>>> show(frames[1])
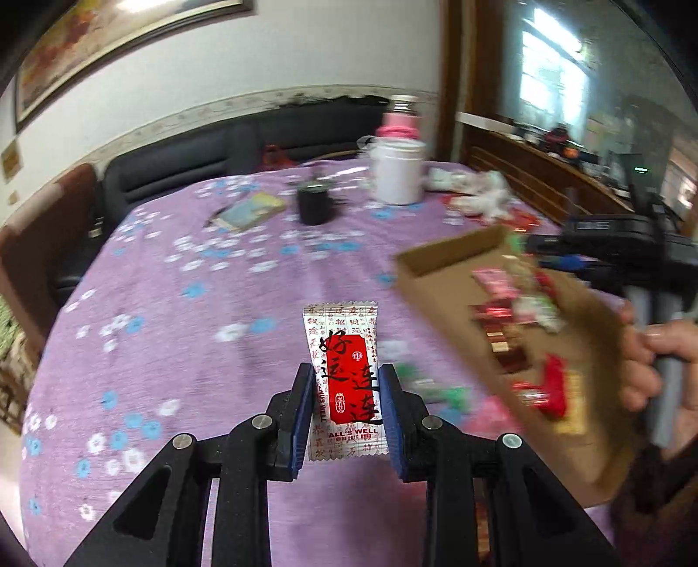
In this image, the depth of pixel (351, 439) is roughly 10.5 cm.
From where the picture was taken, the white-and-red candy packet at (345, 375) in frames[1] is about 11.5 cm away.
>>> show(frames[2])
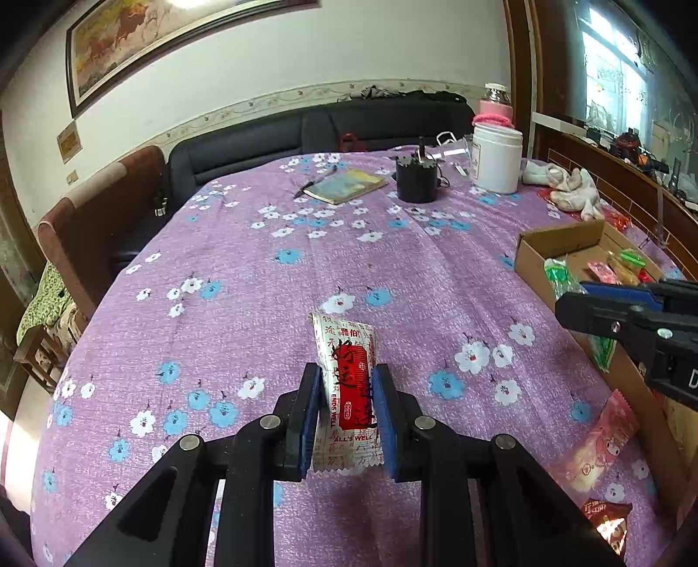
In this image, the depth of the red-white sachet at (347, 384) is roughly 11.2 cm.
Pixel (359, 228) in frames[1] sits 36.6 cm from the camera.
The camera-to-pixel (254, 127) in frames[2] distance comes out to 114.9 cm.
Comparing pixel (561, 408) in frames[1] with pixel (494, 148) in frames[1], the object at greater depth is pixel (494, 148) in frames[1].
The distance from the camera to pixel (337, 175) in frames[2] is 42.9 cm.
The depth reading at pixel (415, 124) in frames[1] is 42.9 cm.
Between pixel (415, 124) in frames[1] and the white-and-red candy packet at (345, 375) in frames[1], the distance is 50.9 cm.
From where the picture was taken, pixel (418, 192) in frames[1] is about 43.2 cm away.
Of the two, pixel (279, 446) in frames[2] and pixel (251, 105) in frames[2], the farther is pixel (251, 105) in frames[2].
